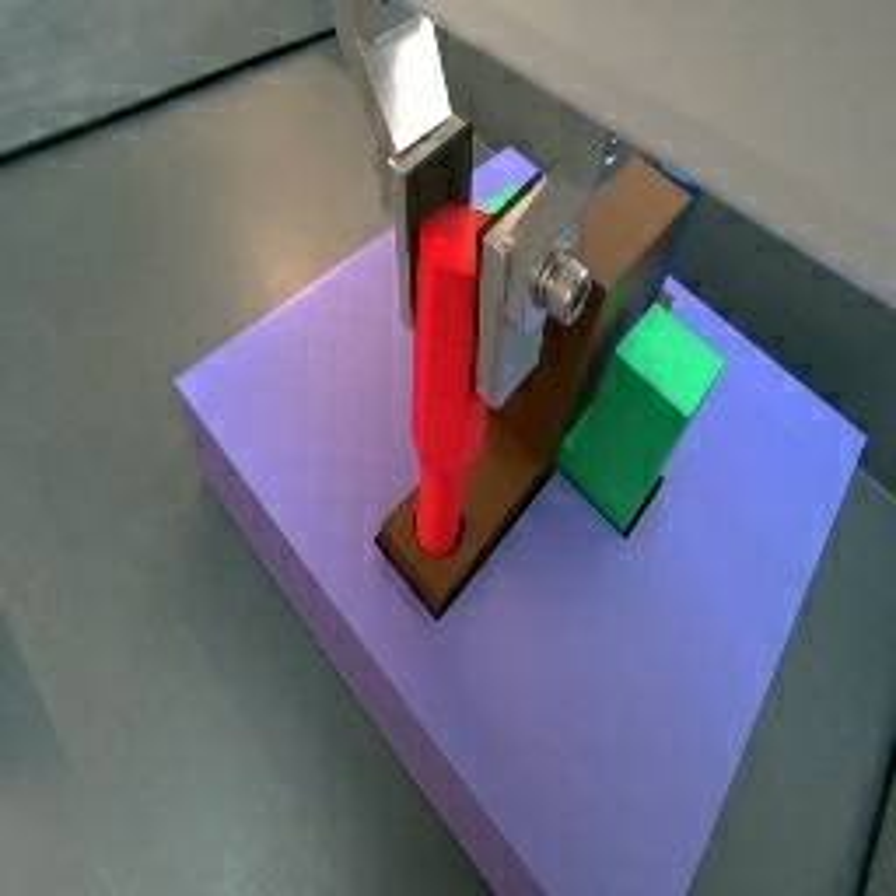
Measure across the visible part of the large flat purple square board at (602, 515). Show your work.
Real span ≈ 24.4 cm
Endpoints: (355, 688), (797, 380)
Apparent span = √((797 − 355)² + (688 − 380)²) = 539 px
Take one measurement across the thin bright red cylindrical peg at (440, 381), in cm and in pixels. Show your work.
Real span ≈ 1.7 cm
Endpoints: (414, 381), (474, 381)
Apparent span = 474 − 414 = 60 px
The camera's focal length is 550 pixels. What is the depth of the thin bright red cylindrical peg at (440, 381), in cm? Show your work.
Distance from the camera = focal length × real span / apparent span = 550 × 1.7 / 60 = 15.6 cm
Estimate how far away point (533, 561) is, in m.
0.21
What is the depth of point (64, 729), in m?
0.21
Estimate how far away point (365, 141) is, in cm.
41.8
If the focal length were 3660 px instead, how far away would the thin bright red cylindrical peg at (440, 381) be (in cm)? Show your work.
Distance from the camera = focal length × real span / apparent span = 3660 × 1.7 / 60 = 103.7 cm
